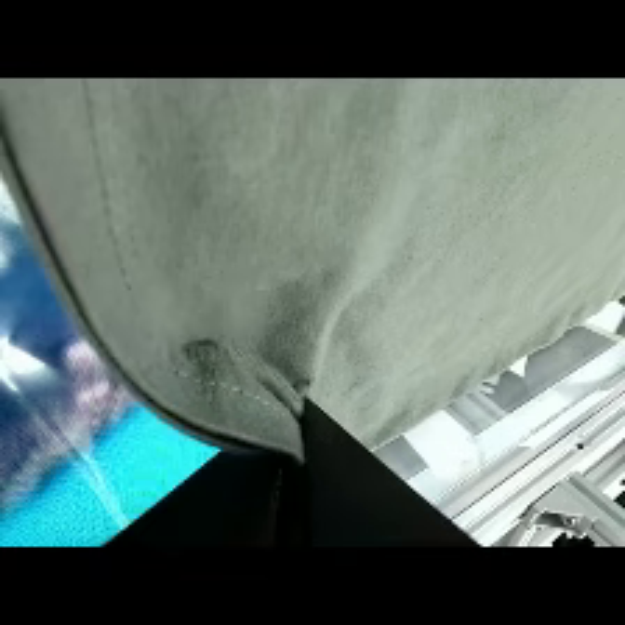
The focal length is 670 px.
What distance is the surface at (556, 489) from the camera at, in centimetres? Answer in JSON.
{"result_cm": 41.8}
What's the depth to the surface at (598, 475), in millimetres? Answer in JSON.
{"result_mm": 592}
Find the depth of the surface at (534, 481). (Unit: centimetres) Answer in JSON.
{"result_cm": 41.8}
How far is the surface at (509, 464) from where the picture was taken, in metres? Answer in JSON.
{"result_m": 0.385}
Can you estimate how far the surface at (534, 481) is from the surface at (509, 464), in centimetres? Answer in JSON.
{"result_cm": 4.5}
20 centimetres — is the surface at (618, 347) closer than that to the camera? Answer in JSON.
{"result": false}
